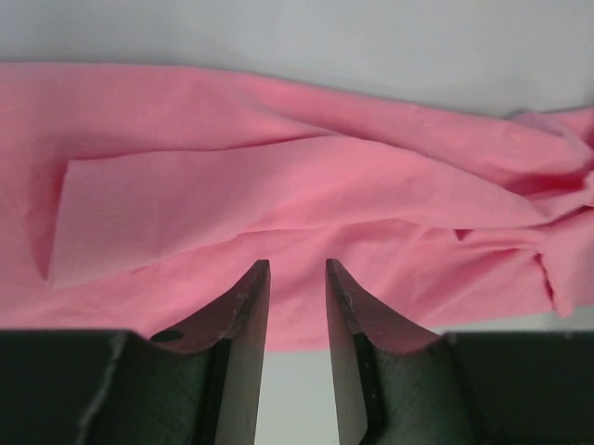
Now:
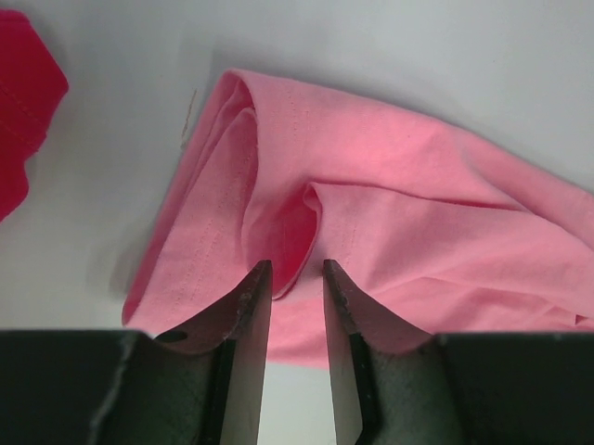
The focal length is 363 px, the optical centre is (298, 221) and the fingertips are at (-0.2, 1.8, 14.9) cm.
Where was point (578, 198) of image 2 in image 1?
[408, 113]
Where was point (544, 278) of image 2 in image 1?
[390, 202]
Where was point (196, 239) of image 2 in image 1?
out of view
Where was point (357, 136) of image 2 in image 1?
[105, 103]
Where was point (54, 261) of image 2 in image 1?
out of view
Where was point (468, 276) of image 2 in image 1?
[310, 218]
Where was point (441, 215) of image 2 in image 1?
[240, 163]
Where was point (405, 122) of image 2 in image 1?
[151, 77]
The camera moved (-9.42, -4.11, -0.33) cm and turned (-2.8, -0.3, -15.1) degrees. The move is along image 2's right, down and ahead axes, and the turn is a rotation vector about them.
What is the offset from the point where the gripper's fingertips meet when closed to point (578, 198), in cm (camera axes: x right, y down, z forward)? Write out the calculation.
Match in image 1: (408, 113)
Lens distortion: small
With the camera's turn undone = (408, 113) rotated by (2.8, 0.3, 15.1) degrees = (439, 127)
Shift in x = 439 − 578 = -139 px
Pixels from centre = 439 − 298 = 141 px
Depth = (focal length × move right − pixels from centre × move ahead) / shift = (363 × (-9.42) − 141 × (-0.33)) / (-139) = (-3419.46 − (-46.53)) / (-139) = -3372.93 / (-139) = 24.3 cm
Right of the camera ≈ 19.1 cm
Down from the camera ≈ -1.5 cm
Offset = (right, down, depth) − fingertips = (19.1, -1.5, 24.3) − (-0.2, 1.8, 14.9) = (19.3, -3.3, 9.4) cm
Between the fingers? no
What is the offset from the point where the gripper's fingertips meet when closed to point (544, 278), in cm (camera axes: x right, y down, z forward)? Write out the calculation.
Match in image 1: (390, 202)
Lens distortion: small
With the camera's turn undone = (390, 202) rotated by (2.8, 0.3, 15.1) degrees = (396, 209)
Shift in x = 396 − 544 = -148 px
Pixels from centre = 396 − 298 = 98 px
Depth = (focal length × move right − pixels from centre × move ahead) / shift = (363 × (-9.42) − 98 × (-0.33)) / (-148) = (-3419.46 − (-32.34)) / (-148) = -3387.12 / (-148) = 22.9 cm
Right of the camera ≈ 15.8 cm
Down from the camera ≈ 3.7 cm
Offset = (right, down, depth) − fingertips = (15.8, 3.7, 22.9) − (-0.2, 1.8, 14.9) = (16.0, 1.9, 8.0) cm
Between the fingers? no
